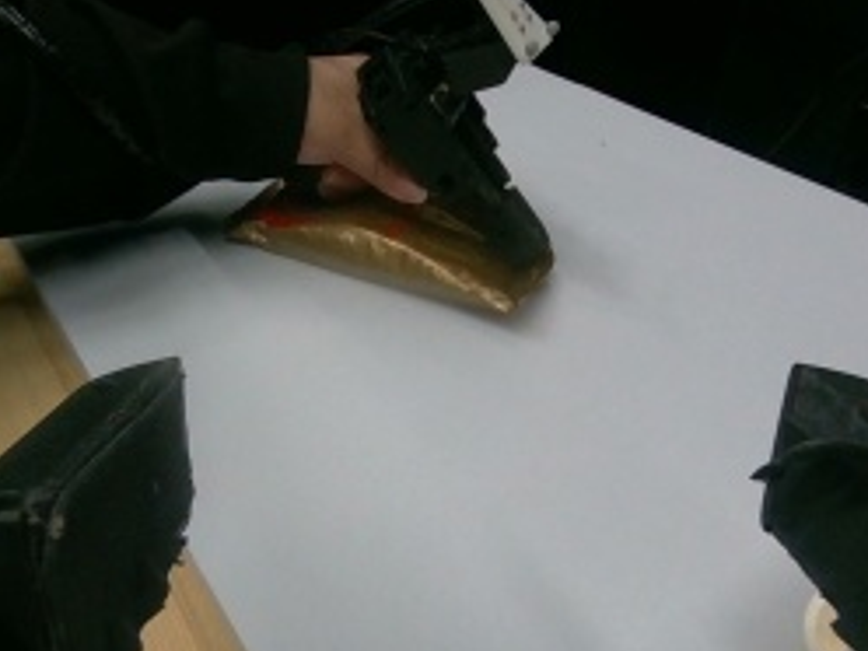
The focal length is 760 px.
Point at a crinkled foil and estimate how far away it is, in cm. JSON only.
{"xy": [383, 239], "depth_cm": 41.5}
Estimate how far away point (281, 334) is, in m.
0.391
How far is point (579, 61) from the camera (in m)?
1.598
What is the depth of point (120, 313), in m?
0.403
